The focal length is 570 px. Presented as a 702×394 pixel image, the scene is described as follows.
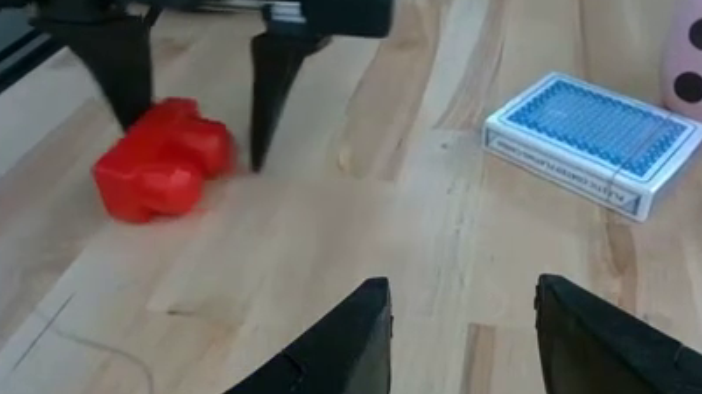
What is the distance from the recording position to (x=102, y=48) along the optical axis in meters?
0.27

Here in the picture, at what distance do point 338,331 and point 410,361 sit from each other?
0.13 meters

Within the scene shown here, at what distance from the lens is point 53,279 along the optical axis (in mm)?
260

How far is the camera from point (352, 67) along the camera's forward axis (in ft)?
1.25

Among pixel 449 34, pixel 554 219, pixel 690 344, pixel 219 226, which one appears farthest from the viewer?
pixel 449 34

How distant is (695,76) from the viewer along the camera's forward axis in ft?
0.89

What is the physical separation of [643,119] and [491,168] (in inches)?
3.11

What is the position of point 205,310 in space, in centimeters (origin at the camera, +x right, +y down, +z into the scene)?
(-5.7, 4.6, 23.6)

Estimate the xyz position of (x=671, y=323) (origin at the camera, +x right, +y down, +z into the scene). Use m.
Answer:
(0.121, 0.048, 0.202)

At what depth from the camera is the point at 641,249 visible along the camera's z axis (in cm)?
23.1

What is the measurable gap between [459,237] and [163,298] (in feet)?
0.42

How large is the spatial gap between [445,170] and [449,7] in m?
0.20

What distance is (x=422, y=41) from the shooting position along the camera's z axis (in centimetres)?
39.9

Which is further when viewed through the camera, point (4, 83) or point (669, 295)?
point (4, 83)

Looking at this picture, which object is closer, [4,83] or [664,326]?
[664,326]

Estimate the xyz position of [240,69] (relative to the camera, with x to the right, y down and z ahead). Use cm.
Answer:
(-7.2, -8.4, 39.2)

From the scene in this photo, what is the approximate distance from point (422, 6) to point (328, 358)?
411 mm

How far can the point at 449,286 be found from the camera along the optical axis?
230 mm

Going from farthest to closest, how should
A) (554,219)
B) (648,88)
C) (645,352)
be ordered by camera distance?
(648,88) > (554,219) > (645,352)

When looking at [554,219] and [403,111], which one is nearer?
[554,219]

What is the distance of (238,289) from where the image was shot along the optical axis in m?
0.24

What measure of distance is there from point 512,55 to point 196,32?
0.762ft

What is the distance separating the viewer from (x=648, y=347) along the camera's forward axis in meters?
0.07
